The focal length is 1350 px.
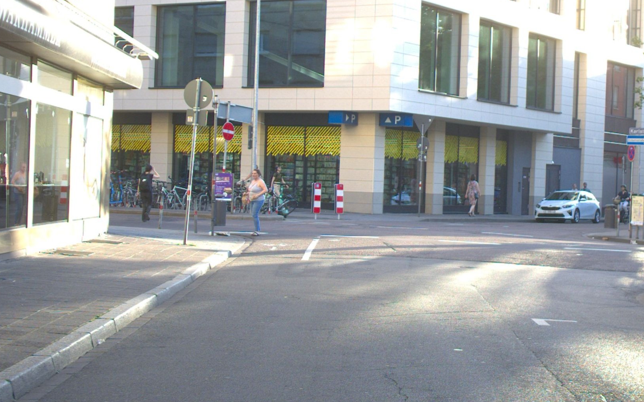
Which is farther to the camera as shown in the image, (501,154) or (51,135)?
(501,154)

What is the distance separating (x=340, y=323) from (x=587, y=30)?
5169 centimetres

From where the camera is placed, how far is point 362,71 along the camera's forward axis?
163ft

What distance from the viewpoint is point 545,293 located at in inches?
711

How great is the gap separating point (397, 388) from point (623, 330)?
522cm

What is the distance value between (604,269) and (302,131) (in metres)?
29.7

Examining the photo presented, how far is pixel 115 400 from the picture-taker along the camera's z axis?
9024mm

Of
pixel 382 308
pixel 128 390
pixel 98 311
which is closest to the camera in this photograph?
pixel 128 390

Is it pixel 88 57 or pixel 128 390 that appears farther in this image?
pixel 88 57

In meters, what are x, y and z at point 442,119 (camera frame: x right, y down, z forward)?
(4.52, -3.02, 50.50)

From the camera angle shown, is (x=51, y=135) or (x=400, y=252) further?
(x=400, y=252)

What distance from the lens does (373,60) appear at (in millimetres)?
49541

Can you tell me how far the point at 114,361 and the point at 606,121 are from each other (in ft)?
198

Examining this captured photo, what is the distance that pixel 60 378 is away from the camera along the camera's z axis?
33.1ft

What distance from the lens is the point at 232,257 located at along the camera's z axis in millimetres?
23599

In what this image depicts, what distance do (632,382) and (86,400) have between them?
4.10m

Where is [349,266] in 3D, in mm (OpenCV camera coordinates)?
(445, 1063, 21929)

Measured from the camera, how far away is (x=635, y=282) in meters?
21.5

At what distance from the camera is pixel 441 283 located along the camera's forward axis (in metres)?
18.7

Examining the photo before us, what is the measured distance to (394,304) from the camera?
15.8m

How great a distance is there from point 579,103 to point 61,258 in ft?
150

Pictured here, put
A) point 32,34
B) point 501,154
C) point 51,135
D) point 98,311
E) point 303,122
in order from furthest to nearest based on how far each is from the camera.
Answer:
1. point 501,154
2. point 303,122
3. point 51,135
4. point 32,34
5. point 98,311

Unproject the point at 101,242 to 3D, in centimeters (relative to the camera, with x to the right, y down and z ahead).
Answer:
(-407, 76, 2497)
